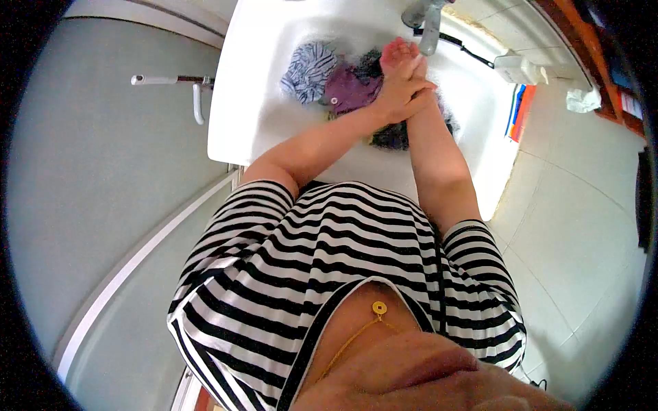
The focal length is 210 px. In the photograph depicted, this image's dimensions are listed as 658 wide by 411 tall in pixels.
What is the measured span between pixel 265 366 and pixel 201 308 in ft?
0.215

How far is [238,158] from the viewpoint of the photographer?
1.469ft

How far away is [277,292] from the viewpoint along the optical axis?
0.158 metres

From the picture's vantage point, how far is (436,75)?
44.4cm

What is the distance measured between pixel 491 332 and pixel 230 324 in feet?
0.749

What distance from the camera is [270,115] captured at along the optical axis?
46.3 cm

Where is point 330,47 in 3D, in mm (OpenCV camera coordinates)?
(2, -357, 402)

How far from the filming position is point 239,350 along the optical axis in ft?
0.380

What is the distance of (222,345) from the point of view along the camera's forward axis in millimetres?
115

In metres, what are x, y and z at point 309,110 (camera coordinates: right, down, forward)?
(-0.050, -0.221, 0.487)

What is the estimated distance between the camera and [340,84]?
0.440m

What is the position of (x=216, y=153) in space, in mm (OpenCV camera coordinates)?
(-268, -110, 438)

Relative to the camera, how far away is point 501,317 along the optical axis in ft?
0.424

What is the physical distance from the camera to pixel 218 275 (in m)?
0.146
